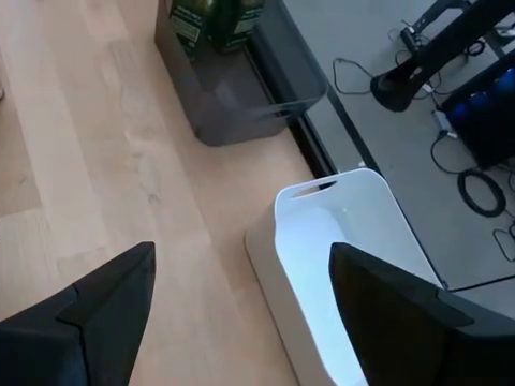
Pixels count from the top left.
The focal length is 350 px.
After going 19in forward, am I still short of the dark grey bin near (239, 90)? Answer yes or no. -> No
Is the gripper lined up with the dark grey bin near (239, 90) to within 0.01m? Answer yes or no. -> No
